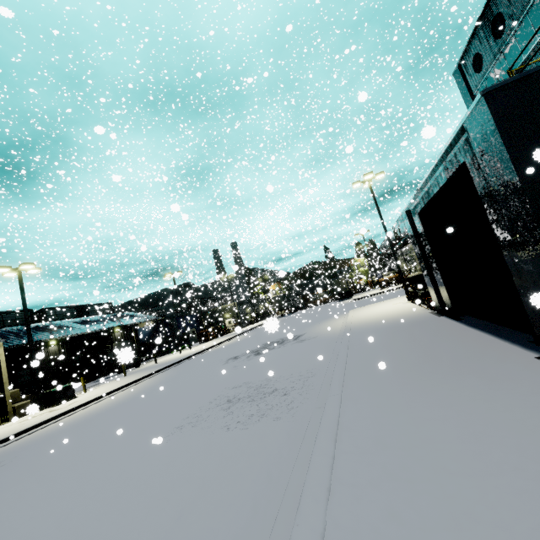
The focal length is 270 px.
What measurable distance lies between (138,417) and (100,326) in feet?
96.0

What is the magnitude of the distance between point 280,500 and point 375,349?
646 centimetres

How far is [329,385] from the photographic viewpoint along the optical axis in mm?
7645

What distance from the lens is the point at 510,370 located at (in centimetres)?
508

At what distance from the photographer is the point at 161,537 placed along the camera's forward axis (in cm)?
375

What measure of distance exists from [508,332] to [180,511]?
850cm

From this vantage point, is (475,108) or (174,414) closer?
(475,108)

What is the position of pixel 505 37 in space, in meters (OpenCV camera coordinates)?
(12.60, -12.42, 14.43)

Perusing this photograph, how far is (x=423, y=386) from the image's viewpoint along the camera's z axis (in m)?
5.44

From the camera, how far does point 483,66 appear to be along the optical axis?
16.8 m

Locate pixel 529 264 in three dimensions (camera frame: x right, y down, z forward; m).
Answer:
(4.71, -0.10, 4.91)

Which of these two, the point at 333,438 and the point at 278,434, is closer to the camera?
the point at 333,438

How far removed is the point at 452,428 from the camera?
3.87 metres

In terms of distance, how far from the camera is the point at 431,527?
2520 mm

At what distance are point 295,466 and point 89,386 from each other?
2943 cm

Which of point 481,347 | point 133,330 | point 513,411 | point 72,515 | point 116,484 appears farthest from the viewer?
point 133,330

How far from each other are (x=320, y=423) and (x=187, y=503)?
8.32 feet

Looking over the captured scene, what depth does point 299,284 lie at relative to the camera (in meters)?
66.8

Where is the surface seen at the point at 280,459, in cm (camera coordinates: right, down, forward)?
(19, 339, 483)

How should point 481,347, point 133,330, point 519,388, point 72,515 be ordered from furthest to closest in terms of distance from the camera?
point 133,330
point 481,347
point 72,515
point 519,388

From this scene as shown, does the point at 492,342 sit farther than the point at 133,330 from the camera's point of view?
No

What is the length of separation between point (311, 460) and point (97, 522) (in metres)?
3.81

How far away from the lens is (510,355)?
18.7 ft
